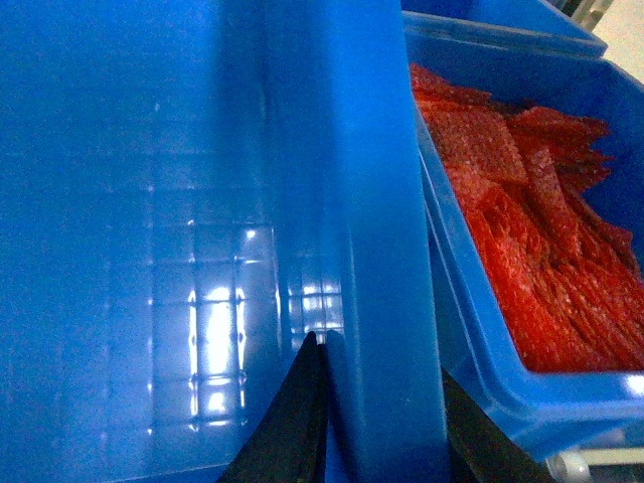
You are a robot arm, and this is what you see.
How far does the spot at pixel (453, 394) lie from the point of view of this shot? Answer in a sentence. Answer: Seen from the camera, the spot at pixel (453, 394) lies at a depth of 76 millimeters.
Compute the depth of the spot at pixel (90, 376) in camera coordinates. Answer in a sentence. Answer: From the lens, the spot at pixel (90, 376) is about 197 millimeters away.
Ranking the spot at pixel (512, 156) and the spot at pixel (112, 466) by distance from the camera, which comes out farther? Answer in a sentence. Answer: Seen from the camera, of the spot at pixel (512, 156) and the spot at pixel (112, 466) the further one is the spot at pixel (512, 156).
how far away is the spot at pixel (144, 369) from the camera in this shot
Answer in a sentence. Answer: In this image, the depth of the spot at pixel (144, 369) is roughly 201 millimeters.
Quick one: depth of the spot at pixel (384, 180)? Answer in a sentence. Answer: Seen from the camera, the spot at pixel (384, 180) lies at a depth of 69 millimeters.
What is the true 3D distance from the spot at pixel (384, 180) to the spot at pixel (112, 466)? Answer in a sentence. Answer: As the crow flies, the spot at pixel (384, 180) to the spot at pixel (112, 466) is 199 millimeters.
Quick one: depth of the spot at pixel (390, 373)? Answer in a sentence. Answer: The camera sees the spot at pixel (390, 373) at a depth of 66 millimeters.
